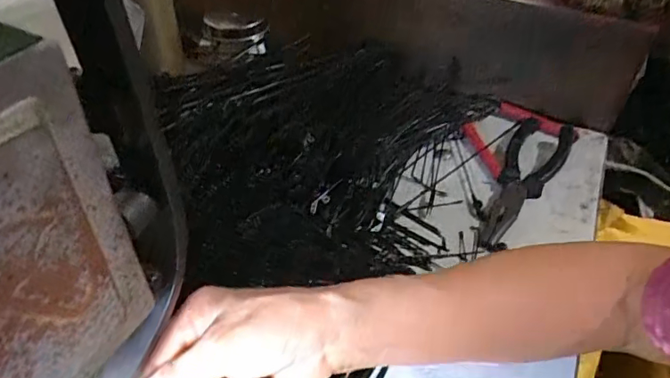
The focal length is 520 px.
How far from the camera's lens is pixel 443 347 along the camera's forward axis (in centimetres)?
30.3

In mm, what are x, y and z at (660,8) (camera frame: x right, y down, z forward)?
(397, -220, 632)

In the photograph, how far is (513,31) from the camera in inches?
22.18

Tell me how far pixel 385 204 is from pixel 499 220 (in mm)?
99

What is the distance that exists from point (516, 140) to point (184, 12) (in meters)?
0.418

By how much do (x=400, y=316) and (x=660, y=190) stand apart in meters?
0.651

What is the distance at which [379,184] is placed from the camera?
1.560 feet

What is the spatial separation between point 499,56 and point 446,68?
0.060 m

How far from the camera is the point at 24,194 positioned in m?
0.136

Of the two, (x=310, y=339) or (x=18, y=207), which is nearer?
(x=18, y=207)

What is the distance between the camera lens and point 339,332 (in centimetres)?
27.4

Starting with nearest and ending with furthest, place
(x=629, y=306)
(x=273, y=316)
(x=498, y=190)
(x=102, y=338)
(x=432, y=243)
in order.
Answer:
1. (x=102, y=338)
2. (x=273, y=316)
3. (x=629, y=306)
4. (x=432, y=243)
5. (x=498, y=190)

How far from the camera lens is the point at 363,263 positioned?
41.9 cm

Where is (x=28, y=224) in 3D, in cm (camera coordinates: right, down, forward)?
(-8.2, 0.9, 14.0)

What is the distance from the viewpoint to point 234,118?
468 mm

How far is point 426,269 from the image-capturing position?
1.367ft

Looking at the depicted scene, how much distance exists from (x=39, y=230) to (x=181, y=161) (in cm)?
28.7

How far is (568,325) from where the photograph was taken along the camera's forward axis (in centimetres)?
31.4

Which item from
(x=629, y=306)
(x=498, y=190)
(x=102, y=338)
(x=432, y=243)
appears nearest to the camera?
(x=102, y=338)

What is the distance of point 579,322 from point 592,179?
22.6cm

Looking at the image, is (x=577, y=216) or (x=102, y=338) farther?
(x=577, y=216)

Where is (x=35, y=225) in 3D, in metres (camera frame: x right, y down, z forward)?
(-0.082, 0.010, 0.142)

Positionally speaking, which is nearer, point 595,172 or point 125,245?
point 125,245
